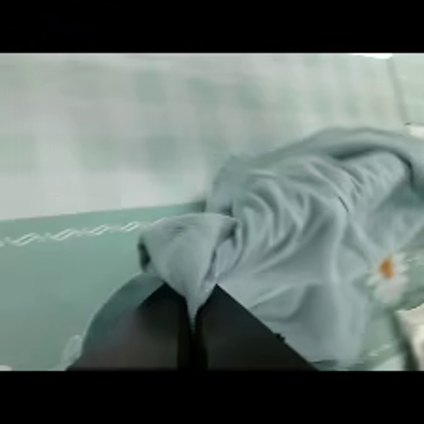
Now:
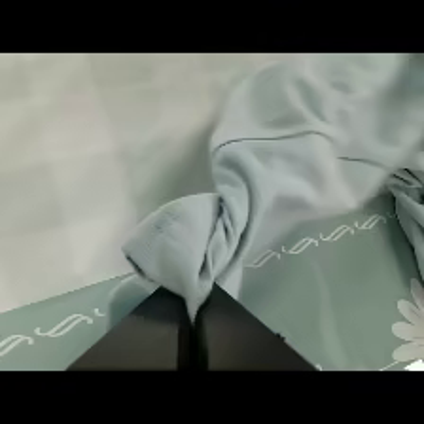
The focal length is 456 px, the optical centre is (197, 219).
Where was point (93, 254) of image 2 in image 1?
out of view
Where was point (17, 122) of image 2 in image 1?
out of view
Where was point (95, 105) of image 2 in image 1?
out of view
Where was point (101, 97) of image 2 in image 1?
out of view
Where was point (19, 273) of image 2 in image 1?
out of view
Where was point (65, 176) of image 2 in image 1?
out of view
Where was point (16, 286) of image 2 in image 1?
out of view
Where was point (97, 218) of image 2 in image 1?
out of view
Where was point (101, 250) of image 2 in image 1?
out of view
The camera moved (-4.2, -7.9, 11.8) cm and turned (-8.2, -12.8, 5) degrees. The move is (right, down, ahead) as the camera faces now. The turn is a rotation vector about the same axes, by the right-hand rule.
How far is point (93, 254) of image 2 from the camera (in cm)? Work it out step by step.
Match in image 1: out of view, so can't triangulate
Depth ~ 27.9 cm
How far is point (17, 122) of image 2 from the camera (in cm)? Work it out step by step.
Match in image 1: out of view, so can't triangulate
Depth ~ 26.8 cm
